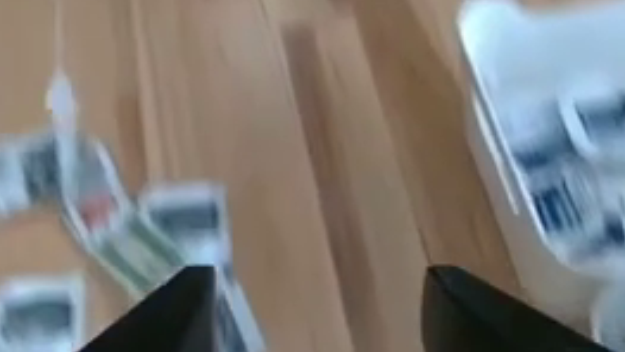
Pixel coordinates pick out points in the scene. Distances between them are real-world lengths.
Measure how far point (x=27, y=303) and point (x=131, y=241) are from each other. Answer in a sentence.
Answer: My estimate is 6.1 cm.
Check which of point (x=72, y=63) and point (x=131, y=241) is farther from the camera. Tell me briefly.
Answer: point (x=72, y=63)
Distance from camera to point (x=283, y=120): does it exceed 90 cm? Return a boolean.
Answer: False
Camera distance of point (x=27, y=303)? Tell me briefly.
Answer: About 38.3 cm from the camera.
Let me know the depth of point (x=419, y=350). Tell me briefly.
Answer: Looks like 35.6 cm.
